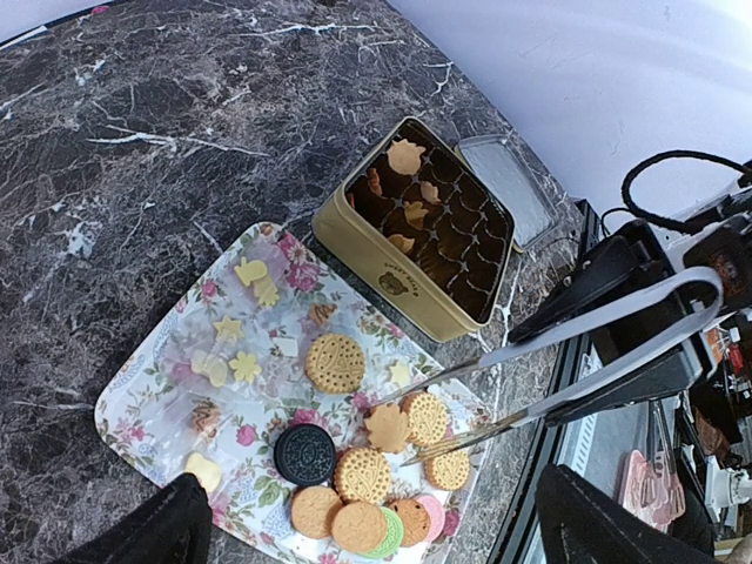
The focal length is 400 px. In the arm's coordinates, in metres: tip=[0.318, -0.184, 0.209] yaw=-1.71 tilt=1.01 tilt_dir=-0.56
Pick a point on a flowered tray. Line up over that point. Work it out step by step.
Flowered tray: pixel (145, 408)
Where the gripper would land: (219, 475)
Gap right in the picture ≈ -0.055 m
Gap up in the picture ≈ 0.039 m
Picture right, in the arm's axes = (cos(yaw), sin(yaw)) = (cos(-1.71), sin(-1.71)) = (-0.139, -0.990)
Picture up, in the arm's axes = (-sin(yaw), cos(yaw)) = (0.990, -0.139)
Move = gap right × picture right + gap up × picture up = -0.055 × (-0.139, -0.990) + 0.039 × (0.990, -0.139) = (0.046, 0.049) m
Target = tip + move = (0.318, -0.184) + (0.046, 0.049) = (0.364, -0.135) m
Length of the move = √(0.046² + 0.049²) = 0.067 m
Lined up already (within 0.02 m)? 0.067 ≥ 0.02, so no
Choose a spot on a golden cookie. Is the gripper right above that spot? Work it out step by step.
Golden cookie: pixel (364, 472)
Where the gripper would land: (219, 475)
Gap right in the picture ≈ 0.109 m
Gap up in the picture ≈ 0.007 m
Picture right, in the arm's axes = (cos(yaw), sin(yaw)) = (cos(-1.71), sin(-1.71)) = (-0.139, -0.990)
Picture up, in the arm's axes = (-sin(yaw), cos(yaw)) = (0.990, -0.139)
Move = gap right × picture right + gap up × picture up = 0.109 × (-0.139, -0.990) + 0.007 × (0.990, -0.139) = (-0.008, -0.109) m
Target = tip + move = (0.318, -0.184) + (-0.008, -0.109) = (0.310, -0.293) m
Length of the move = √((-0.008)² + (-0.109)²) = 0.109 m
Lined up (within 0.02 m)? 0.109 ≥ 0.02, so no
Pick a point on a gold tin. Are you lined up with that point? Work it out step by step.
Gold tin: pixel (465, 234)
Where the gripper would land: (219, 475)
Gap right in the picture ≈ 0.208 m
Gap up in the picture ≈ 0.234 m
Picture right, in the arm's axes = (cos(yaw), sin(yaw)) = (cos(-1.71), sin(-1.71)) = (-0.139, -0.990)
Picture up, in the arm's axes = (-sin(yaw), cos(yaw)) = (0.990, -0.139)
Move = gap right × picture right + gap up × picture up = 0.208 × (-0.139, -0.990) + 0.234 × (0.990, -0.139) = (0.203, -0.238) m
Target = tip + move = (0.318, -0.184) + (0.203, -0.238) = (0.521, -0.422) m
Length of the move = √(0.203² + (-0.238)²) = 0.313 m
Lined up (within 0.02 m)? 0.313 ≥ 0.02, so no
